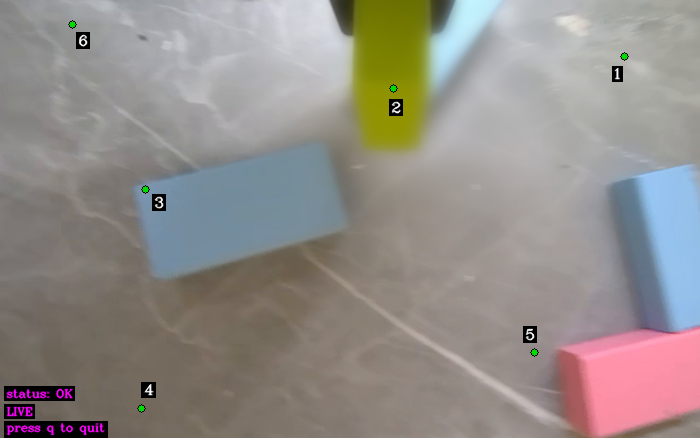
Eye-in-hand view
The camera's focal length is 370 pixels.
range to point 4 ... 0.134 meters
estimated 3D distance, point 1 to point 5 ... 0.132 meters
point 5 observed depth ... 0.140 meters
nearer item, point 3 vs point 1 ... Point 3
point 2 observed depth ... 0.063 meters
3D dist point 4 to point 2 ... 0.131 meters
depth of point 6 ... 0.145 meters
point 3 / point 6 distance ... 0.067 meters
